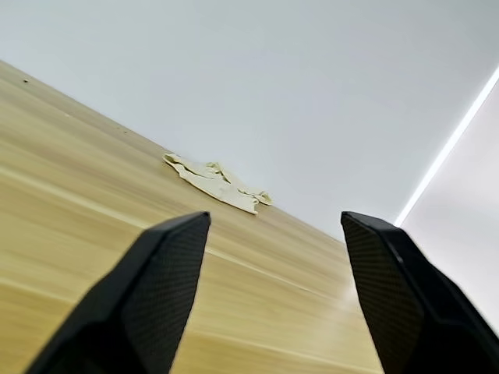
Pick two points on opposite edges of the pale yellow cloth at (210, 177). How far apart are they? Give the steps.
True size: about 23.8 cm
Endpoints: (170, 153), (257, 204)
Apparent size = sqrt((257 - 170)^2 + (204 - 153)^2) = 101 px
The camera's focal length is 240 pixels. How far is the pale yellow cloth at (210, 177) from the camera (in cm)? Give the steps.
Depth = focal length * true size / apparent size = 240 * 23.8 / 101 = 56.6 cm
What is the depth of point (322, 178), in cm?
69.2
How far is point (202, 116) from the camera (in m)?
0.556
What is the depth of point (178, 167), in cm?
51.0
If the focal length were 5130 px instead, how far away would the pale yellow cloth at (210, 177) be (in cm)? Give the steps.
Depth = focal length * true size / apparent size = 5130 * 23.8 / 101 = 1208.9 cm
